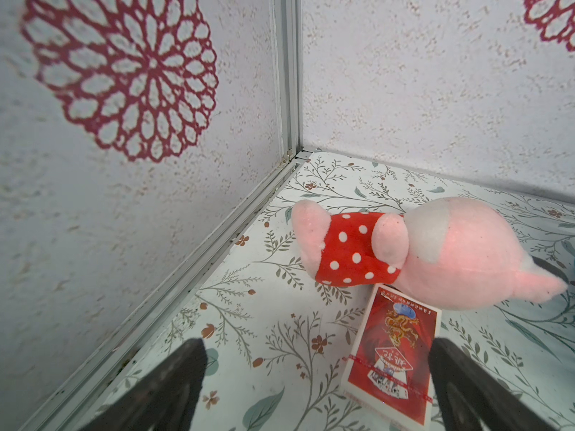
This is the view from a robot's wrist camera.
Question: Sorting detections by x ascending, would the pink plush toy come after or before an object sitting exactly at the image centre?
a. after b. before
Answer: a

Question: If the pink plush toy swapped spots with whatever lies at the centre of the frame, would the centre item head left or right?
a. right b. left
Answer: a

